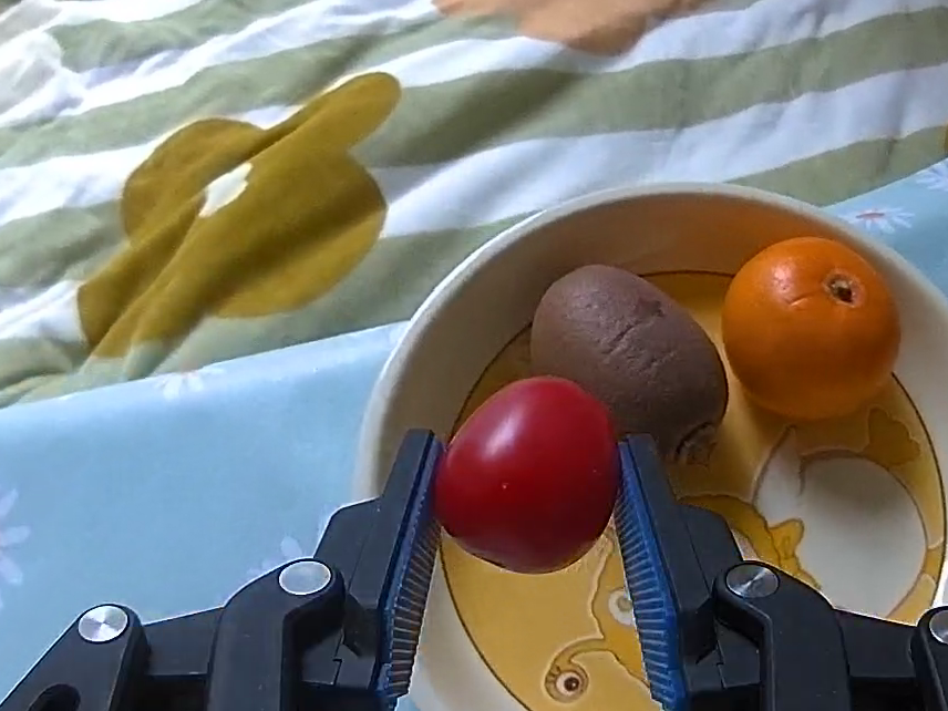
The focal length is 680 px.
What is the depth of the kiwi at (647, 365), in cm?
19.2
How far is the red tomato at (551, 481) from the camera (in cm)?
11.0
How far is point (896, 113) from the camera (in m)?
0.55
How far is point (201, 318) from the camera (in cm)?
42.4
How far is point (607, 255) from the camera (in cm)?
22.1
